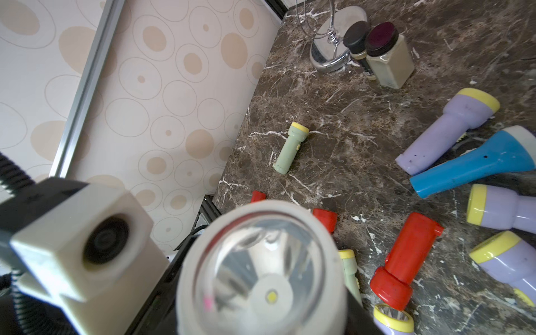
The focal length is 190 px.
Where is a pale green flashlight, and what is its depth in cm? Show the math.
Position in the image: (298, 131)
Edges: (278, 172), (301, 125)
Size in pixels = sqrt((301 - 278)**2 + (172 - 125)**2) = 52 px
Physical size ~ 11.8 cm
Depth = focal length * physical size / size in pixels = 190 * 11.8 / 52 = 43.1 cm
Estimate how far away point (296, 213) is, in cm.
8.0
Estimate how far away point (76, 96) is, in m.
0.46
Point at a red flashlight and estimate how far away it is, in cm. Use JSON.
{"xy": [393, 277], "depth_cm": 25.4}
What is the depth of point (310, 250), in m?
0.07
